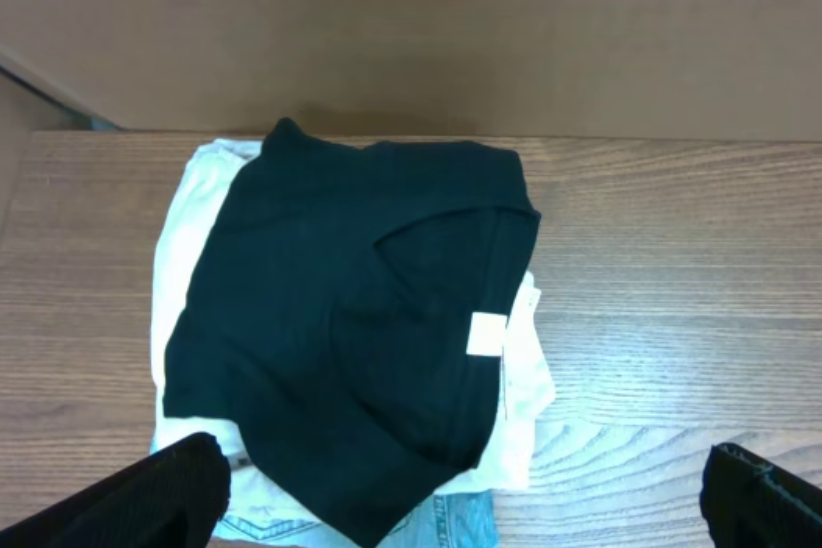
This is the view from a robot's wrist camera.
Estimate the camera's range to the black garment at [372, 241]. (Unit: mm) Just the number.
323
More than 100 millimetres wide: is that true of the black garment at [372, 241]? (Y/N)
Y
